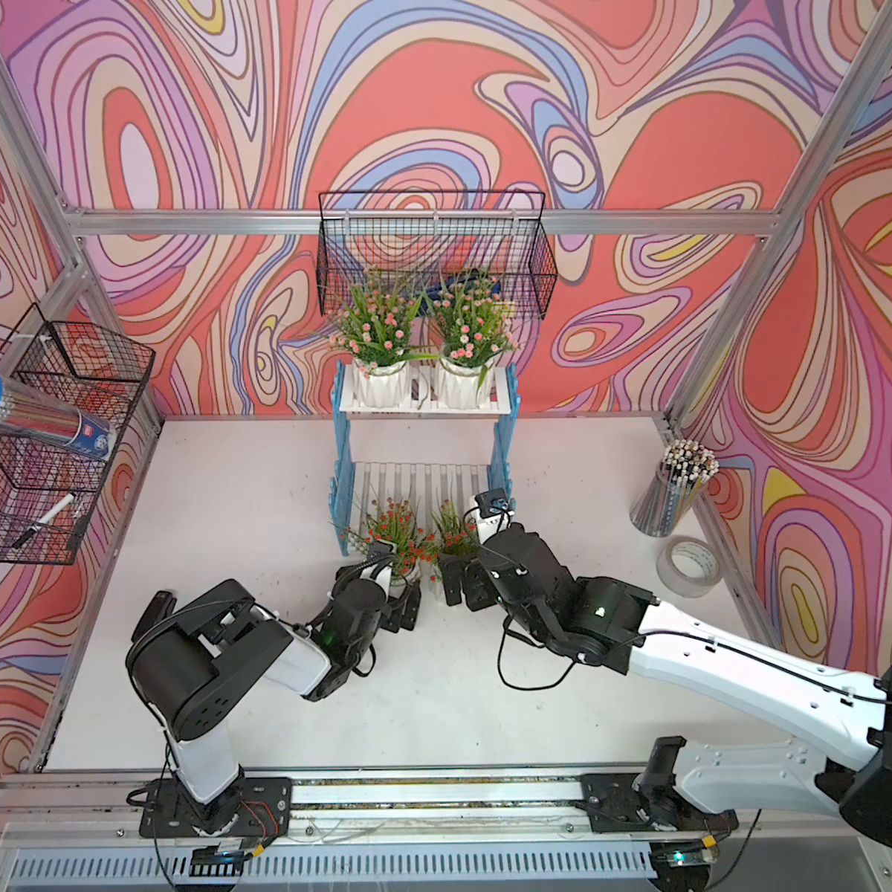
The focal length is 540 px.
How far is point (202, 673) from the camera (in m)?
0.478
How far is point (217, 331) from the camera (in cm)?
109.2
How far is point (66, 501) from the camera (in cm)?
76.3
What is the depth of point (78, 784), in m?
0.774
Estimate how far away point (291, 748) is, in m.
0.879
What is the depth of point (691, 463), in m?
0.901
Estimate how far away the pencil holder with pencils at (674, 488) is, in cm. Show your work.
Edge pixels: (645, 529), (702, 446)
Actual size ≈ 18.6 cm
Size in the image = √((702 - 645)² + (529 - 446)²) = 101 px
Depth = focal length × actual size / size in the image = 540 × 18.6 / 101 = 99.4 cm
